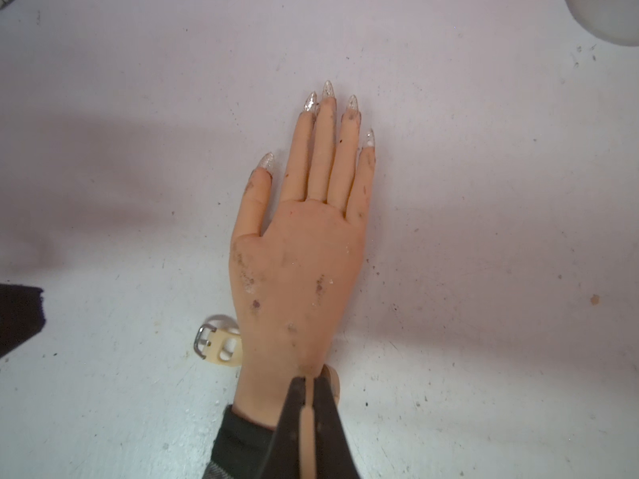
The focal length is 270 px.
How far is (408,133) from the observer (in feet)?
0.718

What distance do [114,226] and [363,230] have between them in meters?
0.182

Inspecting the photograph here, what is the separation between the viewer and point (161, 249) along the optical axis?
19.6 cm

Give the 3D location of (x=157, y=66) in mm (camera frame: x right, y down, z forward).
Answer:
(-138, -137, 228)

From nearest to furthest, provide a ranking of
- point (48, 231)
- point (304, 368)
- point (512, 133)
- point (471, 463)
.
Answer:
point (304, 368) < point (471, 463) < point (48, 231) < point (512, 133)

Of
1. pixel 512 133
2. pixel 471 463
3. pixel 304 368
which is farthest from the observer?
pixel 512 133

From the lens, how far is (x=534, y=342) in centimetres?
18.7

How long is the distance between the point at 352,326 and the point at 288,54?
0.217 meters

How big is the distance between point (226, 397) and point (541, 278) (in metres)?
0.237

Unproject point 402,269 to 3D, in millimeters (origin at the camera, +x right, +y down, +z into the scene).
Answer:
(61, 20, 196)

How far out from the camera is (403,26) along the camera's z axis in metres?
0.241

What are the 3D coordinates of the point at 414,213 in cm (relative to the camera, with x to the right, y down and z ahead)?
(7.3, -1.8, 20.5)

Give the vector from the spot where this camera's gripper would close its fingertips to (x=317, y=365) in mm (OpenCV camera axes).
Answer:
(-2, 16, 58)

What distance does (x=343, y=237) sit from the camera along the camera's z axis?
171mm

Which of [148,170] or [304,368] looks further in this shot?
[148,170]

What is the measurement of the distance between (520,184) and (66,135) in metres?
0.363

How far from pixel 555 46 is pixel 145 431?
17.02 inches

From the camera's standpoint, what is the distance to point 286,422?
72mm

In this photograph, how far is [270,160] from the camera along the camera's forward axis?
20.7cm

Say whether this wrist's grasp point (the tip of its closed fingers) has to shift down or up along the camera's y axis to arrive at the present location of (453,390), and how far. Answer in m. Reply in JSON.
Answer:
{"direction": "down", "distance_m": 0.045}

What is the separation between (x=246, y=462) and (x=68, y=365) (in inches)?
5.57

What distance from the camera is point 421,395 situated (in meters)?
0.180

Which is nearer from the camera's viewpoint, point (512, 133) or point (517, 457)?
point (517, 457)

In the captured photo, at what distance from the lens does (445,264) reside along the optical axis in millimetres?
198

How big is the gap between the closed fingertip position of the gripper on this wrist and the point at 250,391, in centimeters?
7.2

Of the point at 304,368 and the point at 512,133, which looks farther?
the point at 512,133

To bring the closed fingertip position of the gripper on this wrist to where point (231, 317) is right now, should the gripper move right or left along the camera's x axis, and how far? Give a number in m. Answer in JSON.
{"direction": "left", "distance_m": 0.063}
